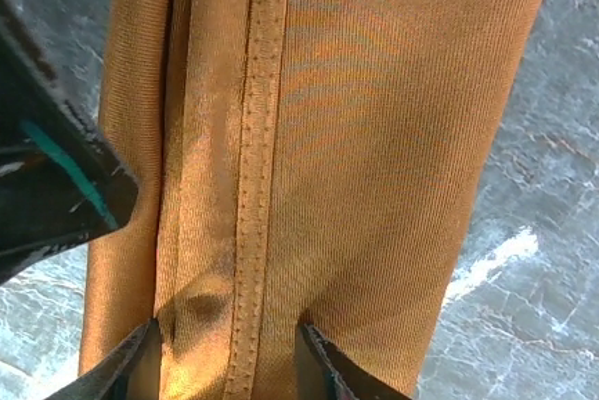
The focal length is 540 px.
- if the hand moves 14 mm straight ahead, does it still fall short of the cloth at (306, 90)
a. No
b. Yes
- b
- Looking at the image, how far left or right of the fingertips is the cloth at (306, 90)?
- 1.8 cm right.
